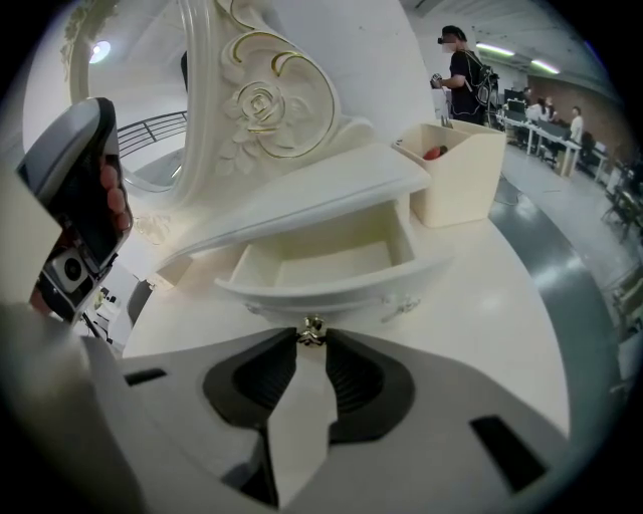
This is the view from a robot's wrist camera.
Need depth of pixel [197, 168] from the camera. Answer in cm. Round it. 20 centimeters
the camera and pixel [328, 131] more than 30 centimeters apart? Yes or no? no
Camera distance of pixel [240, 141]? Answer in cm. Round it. 18 centimeters
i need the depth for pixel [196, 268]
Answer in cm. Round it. 35 centimeters
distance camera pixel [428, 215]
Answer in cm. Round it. 15 centimeters
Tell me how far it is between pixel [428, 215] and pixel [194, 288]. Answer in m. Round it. 0.45 meters
